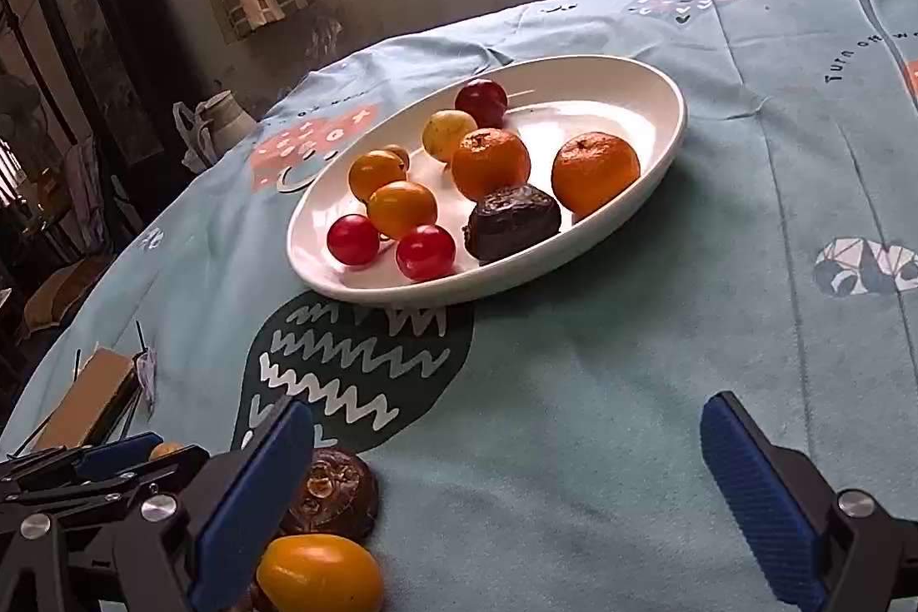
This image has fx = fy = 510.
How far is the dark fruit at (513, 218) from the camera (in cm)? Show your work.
Real size ~ 4.7 cm
Opposite edges: (464, 239), (555, 201)
Size in the image = sqrt((555 - 464)**2 + (239 - 201)**2) = 99 px
Distance from the camera = focal length * real size / size in the image = 510 * 4.7 / 99 = 24.2 cm
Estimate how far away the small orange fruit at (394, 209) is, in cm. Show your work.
Real size ~ 3.8 cm
Opposite edges: (371, 221), (431, 193)
Size in the image = sqrt((431 - 371)**2 + (221 - 193)**2) = 66 px
Distance from the camera = focal length * real size / size in the image = 510 * 3.8 / 66 = 29.4 cm
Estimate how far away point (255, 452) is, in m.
0.085
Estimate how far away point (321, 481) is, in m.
0.170
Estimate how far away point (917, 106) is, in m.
0.223
